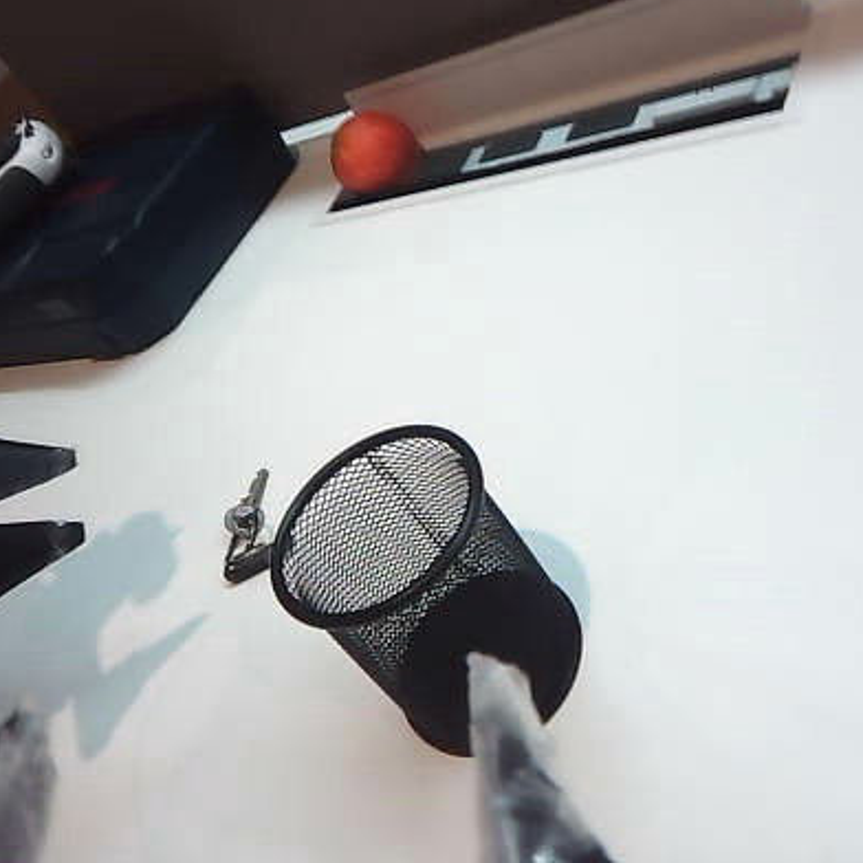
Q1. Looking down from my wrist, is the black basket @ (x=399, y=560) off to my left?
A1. no

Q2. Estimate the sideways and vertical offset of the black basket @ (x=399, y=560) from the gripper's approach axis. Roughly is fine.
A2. Move 0.02 metres right and 0.22 metres down.

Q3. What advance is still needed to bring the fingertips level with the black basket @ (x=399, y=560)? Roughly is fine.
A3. 0.25 metres ahead.

